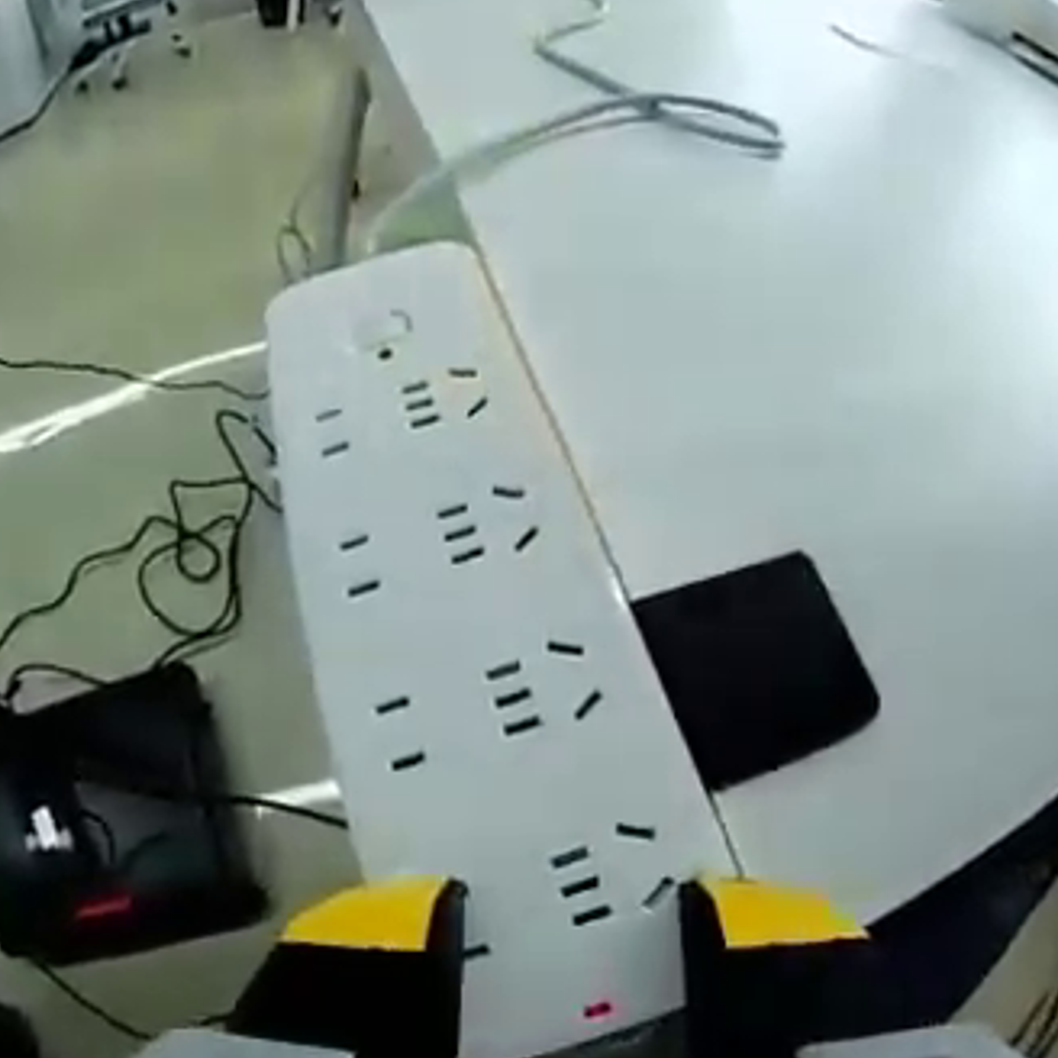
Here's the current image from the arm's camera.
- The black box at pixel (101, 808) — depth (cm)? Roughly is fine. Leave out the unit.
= 72
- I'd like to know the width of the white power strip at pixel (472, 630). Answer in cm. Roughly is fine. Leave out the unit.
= 7
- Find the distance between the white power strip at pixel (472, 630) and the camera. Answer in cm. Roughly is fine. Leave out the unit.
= 15
